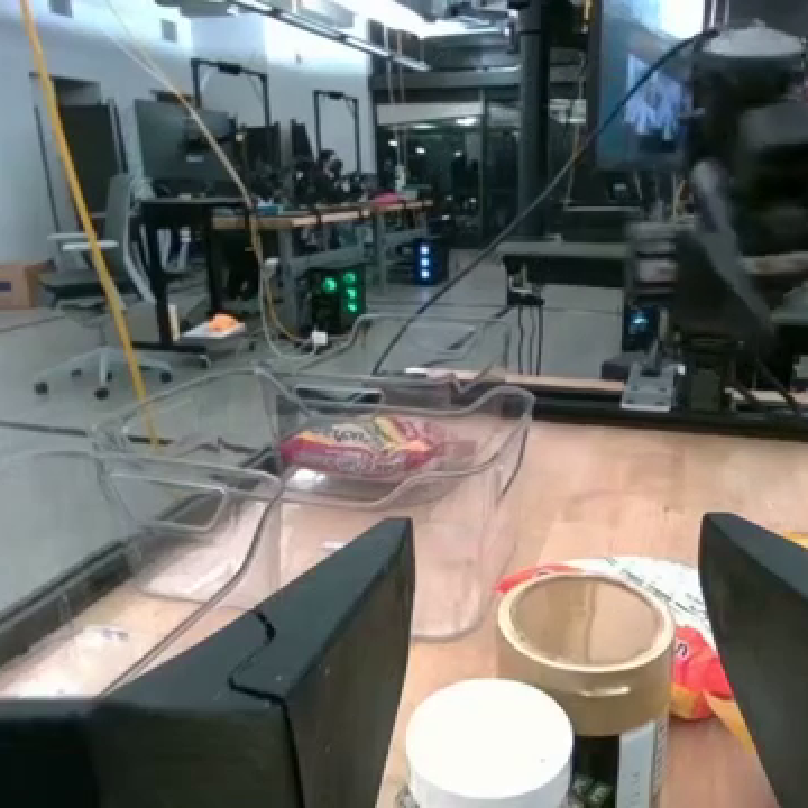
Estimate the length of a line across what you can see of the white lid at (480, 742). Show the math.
True size ≈ 4.3 cm
Endpoints: (407, 742), (573, 742)
Size in pixels = 573 - 407 = 166 px
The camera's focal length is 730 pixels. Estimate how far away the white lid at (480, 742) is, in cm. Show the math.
Distance from the camera = focal length · true size / size in pixels = 730 · 4.3 / 166 = 18.9 cm
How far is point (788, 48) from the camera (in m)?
0.46
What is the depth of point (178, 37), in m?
4.99
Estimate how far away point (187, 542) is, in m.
0.52
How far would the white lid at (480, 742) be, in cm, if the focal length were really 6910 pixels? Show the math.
Distance from the camera = focal length · true size / size in pixels = 6910 · 4.3 / 166 = 179.0 cm
